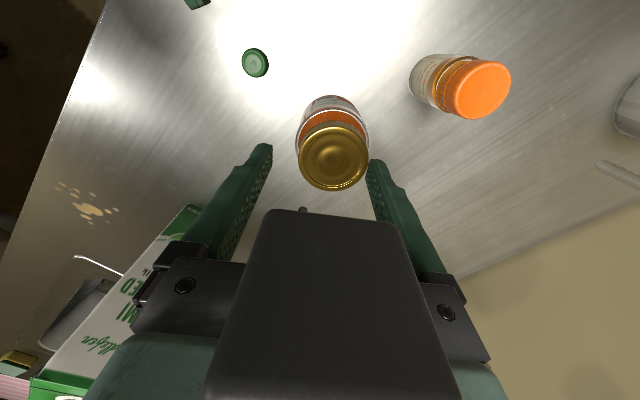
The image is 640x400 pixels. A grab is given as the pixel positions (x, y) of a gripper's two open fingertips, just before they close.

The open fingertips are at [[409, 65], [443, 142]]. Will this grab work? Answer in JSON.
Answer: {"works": false, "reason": "slips"}

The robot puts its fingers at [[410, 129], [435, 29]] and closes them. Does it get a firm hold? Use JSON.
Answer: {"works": false, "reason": "slips"}

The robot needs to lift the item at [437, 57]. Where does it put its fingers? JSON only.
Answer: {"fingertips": [[438, 123], [481, 41]]}

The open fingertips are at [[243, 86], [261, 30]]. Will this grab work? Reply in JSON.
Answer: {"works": true}

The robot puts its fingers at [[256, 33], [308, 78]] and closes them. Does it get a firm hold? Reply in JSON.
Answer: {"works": false, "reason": "misses"}

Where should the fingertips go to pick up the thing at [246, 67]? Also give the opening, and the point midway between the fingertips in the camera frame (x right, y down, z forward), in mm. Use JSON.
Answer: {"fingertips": [[248, 34], [263, 87]], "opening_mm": 49, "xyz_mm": [-67, -145, 239]}

